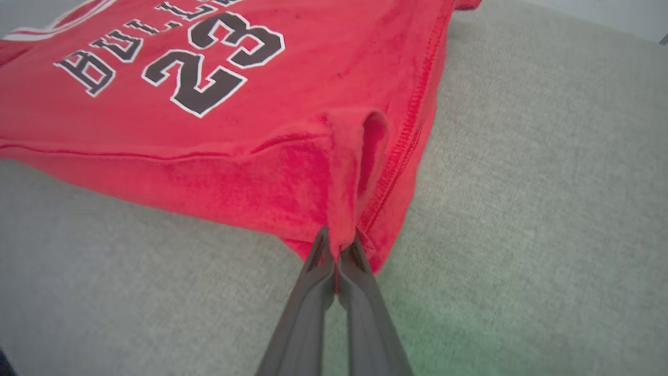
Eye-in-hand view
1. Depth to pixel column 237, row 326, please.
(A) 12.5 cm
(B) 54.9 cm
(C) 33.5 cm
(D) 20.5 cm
A
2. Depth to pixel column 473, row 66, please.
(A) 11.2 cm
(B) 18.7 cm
B
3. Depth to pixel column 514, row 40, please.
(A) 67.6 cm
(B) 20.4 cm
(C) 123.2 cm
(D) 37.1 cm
B
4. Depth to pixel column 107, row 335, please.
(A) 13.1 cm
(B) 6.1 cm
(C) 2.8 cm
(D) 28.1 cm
A
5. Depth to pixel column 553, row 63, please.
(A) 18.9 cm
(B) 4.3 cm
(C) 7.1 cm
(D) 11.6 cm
A
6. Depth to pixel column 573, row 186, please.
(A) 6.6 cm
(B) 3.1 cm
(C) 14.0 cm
C
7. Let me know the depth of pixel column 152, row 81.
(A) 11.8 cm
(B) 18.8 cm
B
